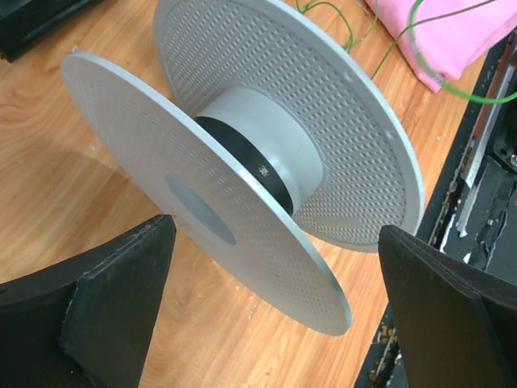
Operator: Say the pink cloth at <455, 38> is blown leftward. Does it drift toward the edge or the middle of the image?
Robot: the middle
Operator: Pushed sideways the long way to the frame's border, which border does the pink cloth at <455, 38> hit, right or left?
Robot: left
